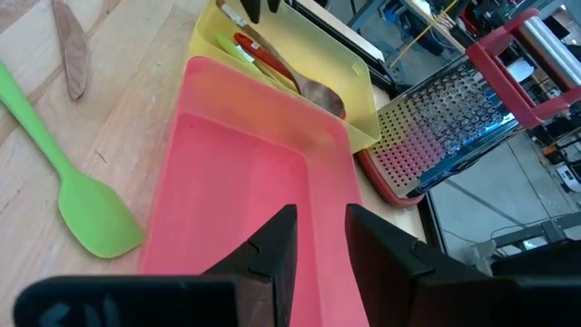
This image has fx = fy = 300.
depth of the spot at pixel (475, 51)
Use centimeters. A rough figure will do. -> Approximately 34cm
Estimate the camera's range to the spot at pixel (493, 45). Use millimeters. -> Approximately 337mm
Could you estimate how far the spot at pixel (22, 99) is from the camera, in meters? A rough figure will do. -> Approximately 0.22m
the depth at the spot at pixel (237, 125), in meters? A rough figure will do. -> Approximately 0.34m
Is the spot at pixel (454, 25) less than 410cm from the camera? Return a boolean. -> True
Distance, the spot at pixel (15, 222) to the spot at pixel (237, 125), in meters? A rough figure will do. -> Approximately 0.21m
